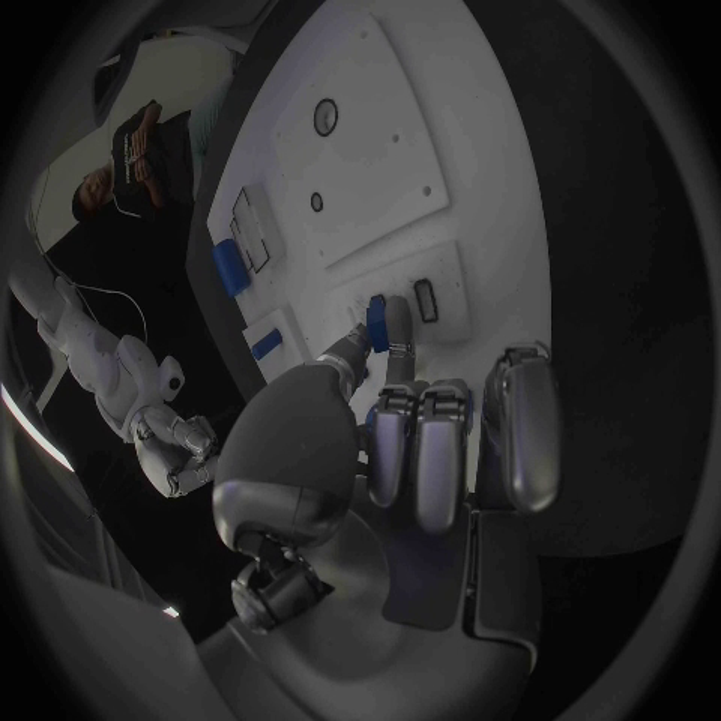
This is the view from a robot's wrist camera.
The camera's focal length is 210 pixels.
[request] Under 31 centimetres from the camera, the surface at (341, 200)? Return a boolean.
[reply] true
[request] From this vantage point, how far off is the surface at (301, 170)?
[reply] 12.9 centimetres
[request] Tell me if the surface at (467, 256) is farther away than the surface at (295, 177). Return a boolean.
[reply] false
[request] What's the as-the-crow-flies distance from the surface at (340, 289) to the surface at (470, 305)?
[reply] 10.0 centimetres
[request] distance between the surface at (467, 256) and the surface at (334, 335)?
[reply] 13.6 centimetres
